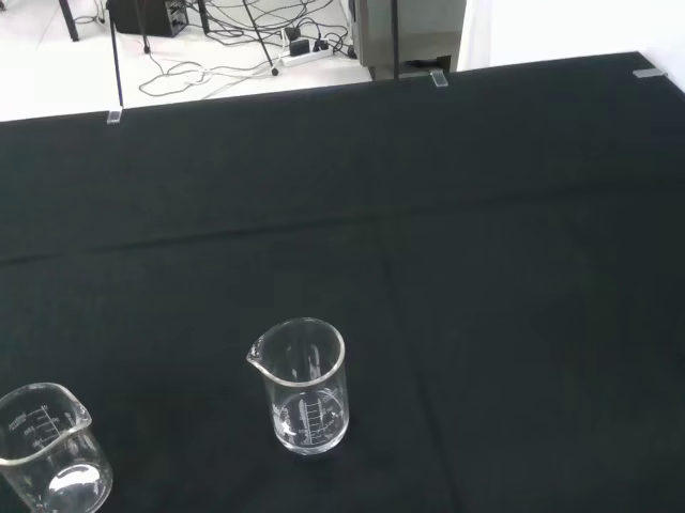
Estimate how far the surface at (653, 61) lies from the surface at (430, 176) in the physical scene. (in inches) It comes to 19.4 inches.
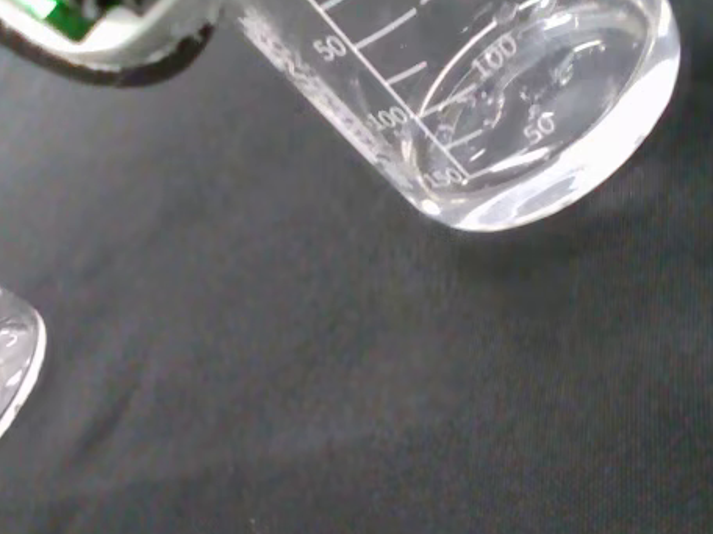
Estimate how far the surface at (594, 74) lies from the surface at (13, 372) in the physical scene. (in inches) It comes to 7.5 inches.
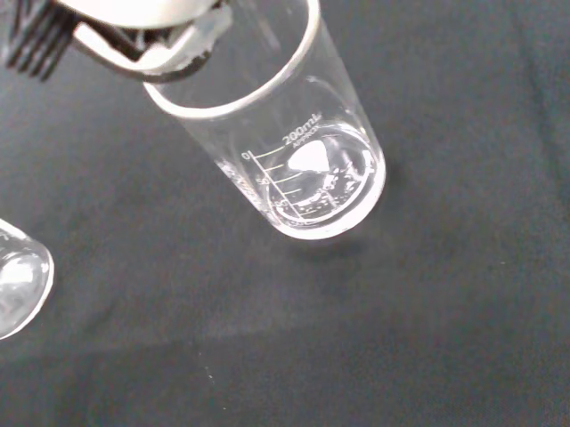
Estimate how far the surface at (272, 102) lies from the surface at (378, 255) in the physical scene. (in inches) It comes to 3.6 inches.
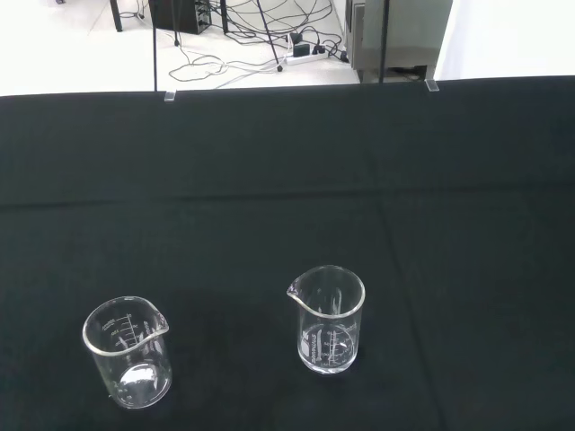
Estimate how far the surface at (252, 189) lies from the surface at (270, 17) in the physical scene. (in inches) It comes to 113.2 inches.
